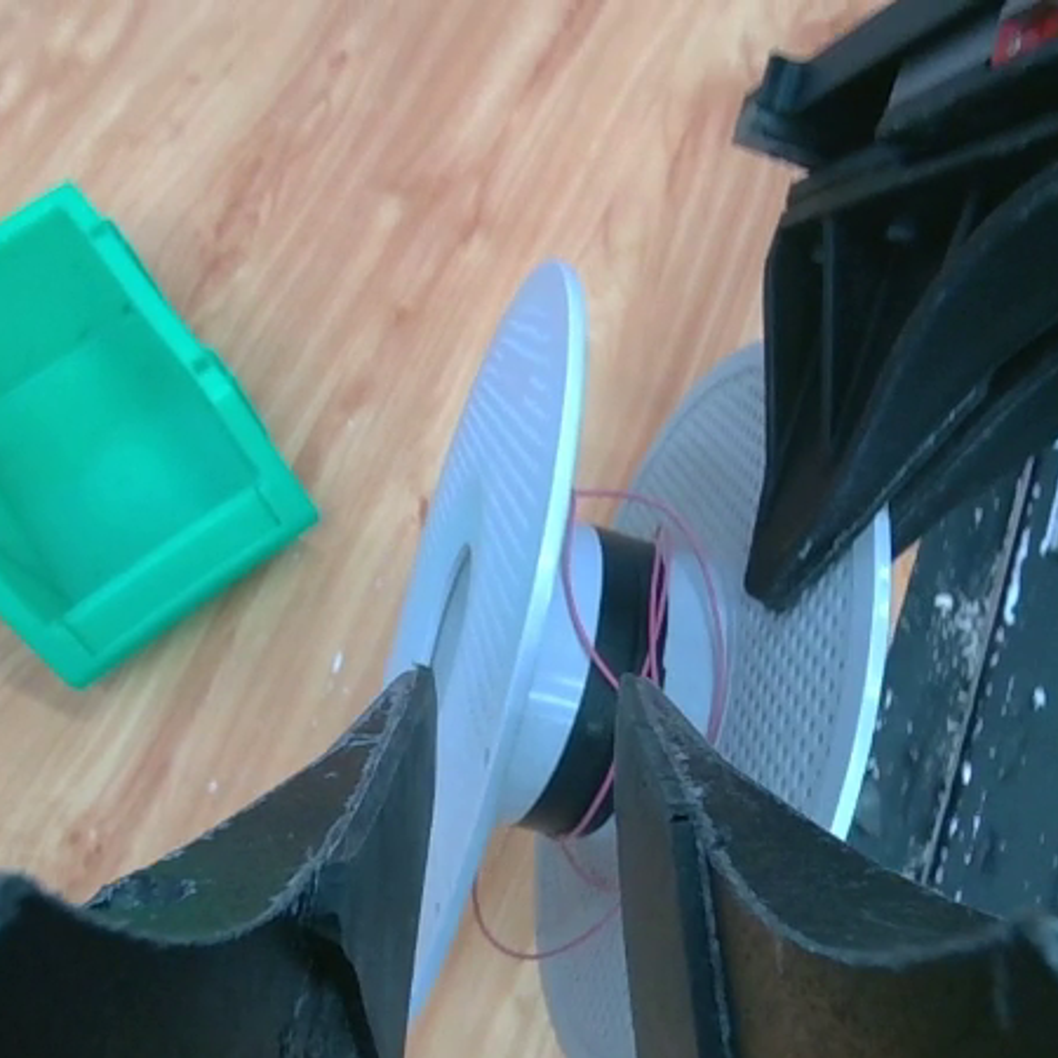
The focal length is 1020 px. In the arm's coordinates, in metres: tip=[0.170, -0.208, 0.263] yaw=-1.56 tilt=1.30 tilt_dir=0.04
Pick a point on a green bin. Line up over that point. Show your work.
Green bin: pixel (102, 483)
Where the gripper would land: (568, 811)
Gap right in the image ~ -0.224 m
Gap up in the image ~ 0.180 m
Image right, in the arm's axes = (cos(yaw), sin(yaw)) = (cos(-1.56), sin(-1.56)) = (0.011, -1.000)
Image up, in the arm's axes = (-sin(yaw), cos(yaw)) = (1.000, 0.011)
Move = gap right * image right + gap up * image up = -0.224 * (0.011, -1.000) + 0.180 * (1.000, 0.011) = (0.178, 0.226) m
New position = tip + move = (0.170, -0.208) + (0.178, 0.226) = (0.348, 0.018) m
Length of the move = sqrt(0.178**2 + 0.226**2) = 0.288 m
Lined up to begin with (within 0.02 m)? 0.288 >= 0.02, so no
